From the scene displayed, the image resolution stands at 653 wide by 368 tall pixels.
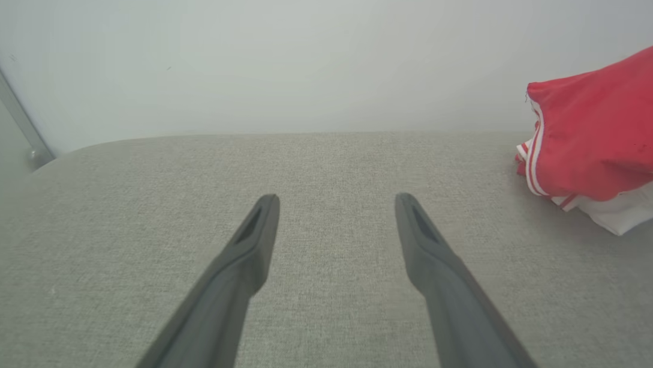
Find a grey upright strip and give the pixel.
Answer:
(1,89)

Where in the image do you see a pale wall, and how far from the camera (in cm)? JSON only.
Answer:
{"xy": [265, 47], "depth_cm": 53.3}

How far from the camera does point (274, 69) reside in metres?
0.55

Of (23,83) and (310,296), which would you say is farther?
(23,83)

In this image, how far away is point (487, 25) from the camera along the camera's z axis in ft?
1.60

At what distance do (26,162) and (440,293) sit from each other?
2.882ft

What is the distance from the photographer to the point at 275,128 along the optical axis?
2.045 ft

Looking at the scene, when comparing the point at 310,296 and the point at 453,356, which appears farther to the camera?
the point at 310,296

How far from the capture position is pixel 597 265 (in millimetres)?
190

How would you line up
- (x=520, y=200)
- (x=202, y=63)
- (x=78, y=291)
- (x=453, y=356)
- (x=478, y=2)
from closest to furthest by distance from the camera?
(x=453, y=356) < (x=78, y=291) < (x=520, y=200) < (x=478, y=2) < (x=202, y=63)

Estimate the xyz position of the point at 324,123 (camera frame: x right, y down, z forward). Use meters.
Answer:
(-0.005, -0.124, 0.610)

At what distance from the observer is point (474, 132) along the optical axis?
387mm

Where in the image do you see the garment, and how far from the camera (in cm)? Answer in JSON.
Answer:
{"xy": [619, 137], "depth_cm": 16.4}

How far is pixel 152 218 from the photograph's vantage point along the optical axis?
10.36 inches

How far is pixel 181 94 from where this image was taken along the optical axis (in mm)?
594

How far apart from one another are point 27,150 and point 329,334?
810 mm

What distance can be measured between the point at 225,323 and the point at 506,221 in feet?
0.78

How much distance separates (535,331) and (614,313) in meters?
0.06

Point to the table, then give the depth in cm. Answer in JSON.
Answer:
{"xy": [337, 156], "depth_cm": 34.1}

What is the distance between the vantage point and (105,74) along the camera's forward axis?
0.58m

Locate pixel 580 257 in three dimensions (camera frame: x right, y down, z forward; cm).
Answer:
(18.6, 5.4, 19.8)
